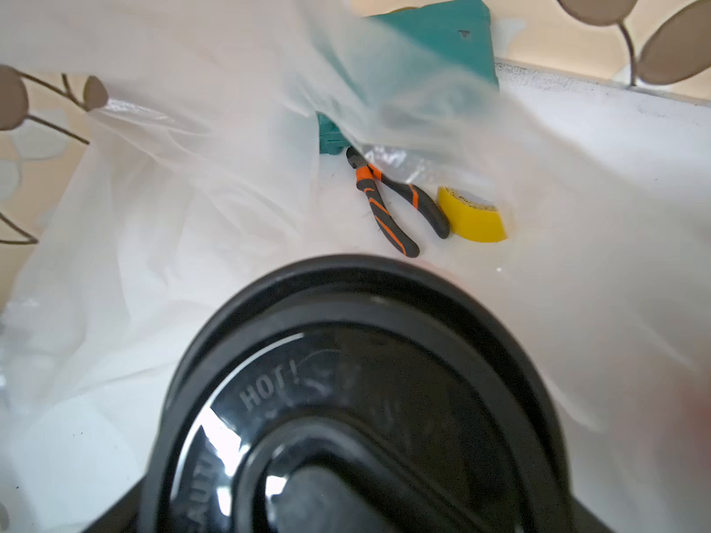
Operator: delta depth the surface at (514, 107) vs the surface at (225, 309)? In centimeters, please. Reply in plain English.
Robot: The extra depth of the surface at (514, 107) over the surface at (225, 309) is 28.9 cm.
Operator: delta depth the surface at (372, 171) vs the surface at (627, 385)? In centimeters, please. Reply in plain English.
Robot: The extra depth of the surface at (372, 171) over the surface at (627, 385) is 11.0 cm.
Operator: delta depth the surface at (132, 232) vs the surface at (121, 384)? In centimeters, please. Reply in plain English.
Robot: The extra depth of the surface at (132, 232) over the surface at (121, 384) is 8.5 cm.
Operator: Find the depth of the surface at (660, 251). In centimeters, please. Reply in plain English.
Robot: From the viewpoint of this photo, the surface at (660, 251) is 26.6 cm away.
